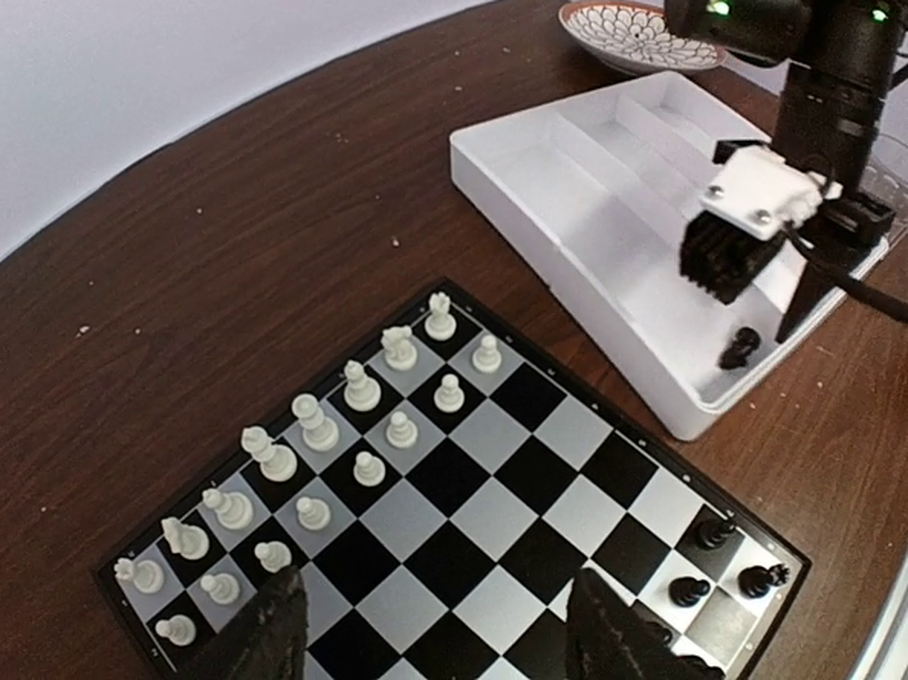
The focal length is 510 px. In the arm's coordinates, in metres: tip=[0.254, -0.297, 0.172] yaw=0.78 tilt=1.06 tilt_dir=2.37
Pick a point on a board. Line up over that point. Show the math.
Board: at (535, 485)
Going straight down, the gripper lands at: (448, 630)
Error right in the image: about 0.044 m
Error up in the image: about 0.072 m
Image right, in the arm's axes = (cos(yaw), sin(yaw)) = (cos(0.78), sin(0.78)) = (0.711, 0.703)
Image up, in the arm's axes = (-sin(yaw), cos(yaw)) = (-0.703, 0.711)
Move = error right * image right + error up * image up = 0.044 * (0.711, 0.703) + 0.072 * (-0.703, 0.711) = (-0.019, 0.082) m
New position = tip + move = (0.254, -0.297) + (-0.019, 0.082) = (0.235, -0.215) m
Length of the move = sqrt((-0.019)^2 + 0.082^2) = 0.084 m
Lined up already (within 0.02 m)? 0.084 >= 0.02, so no
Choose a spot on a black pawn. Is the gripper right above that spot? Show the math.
Black pawn: at (688, 592)
Going straight down, the gripper lands at: (448, 630)
Error right in the image: about 0.115 m
Error up in the image: about 0.008 m
Image right, in the arm's axes = (cos(yaw), sin(yaw)) = (cos(0.78), sin(0.78)) = (0.711, 0.703)
Image up, in the arm's axes = (-sin(yaw), cos(yaw)) = (-0.703, 0.711)
Move = error right * image right + error up * image up = 0.115 * (0.711, 0.703) + 0.008 * (-0.703, 0.711) = (0.076, 0.087) m
New position = tip + move = (0.254, -0.297) + (0.076, 0.087) = (0.330, -0.210) m
Length of the move = sqrt(0.076^2 + 0.087^2) = 0.116 m
Lined up (within 0.02 m)? 0.116 >= 0.02, so no
